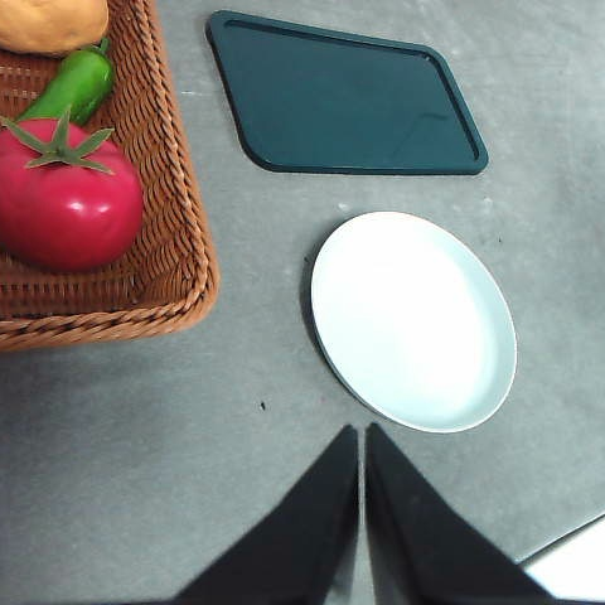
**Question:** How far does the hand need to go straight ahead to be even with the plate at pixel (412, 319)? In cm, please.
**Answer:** Close to 31.6 cm.

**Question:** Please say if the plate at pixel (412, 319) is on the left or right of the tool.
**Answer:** right

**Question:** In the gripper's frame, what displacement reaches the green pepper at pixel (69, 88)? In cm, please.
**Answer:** Shift 18.0 cm left, 7.1 cm up and 27.1 cm forward.

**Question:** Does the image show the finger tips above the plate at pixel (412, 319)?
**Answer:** No.

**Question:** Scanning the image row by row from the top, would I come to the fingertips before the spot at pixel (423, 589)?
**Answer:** Yes.

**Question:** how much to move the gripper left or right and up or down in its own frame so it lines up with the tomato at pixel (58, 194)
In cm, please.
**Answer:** To center the tomato at pixel (58, 194) on the tool axis, the gripper moves 14.8 cm left and 2.3 cm up.

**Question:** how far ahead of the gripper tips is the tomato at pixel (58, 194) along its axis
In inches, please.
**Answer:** It's 6.9 in.

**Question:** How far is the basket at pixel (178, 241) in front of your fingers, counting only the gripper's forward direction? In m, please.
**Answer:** 0.217 m or so.

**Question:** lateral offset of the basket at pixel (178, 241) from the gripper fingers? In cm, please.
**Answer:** Best guess: 10.7 cm left.

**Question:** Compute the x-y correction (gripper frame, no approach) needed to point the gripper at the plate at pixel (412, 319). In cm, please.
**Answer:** Aligning the claw with the plate at pixel (412, 319) in the gripper frame takes 3.9 cm right and 10.0 cm down.

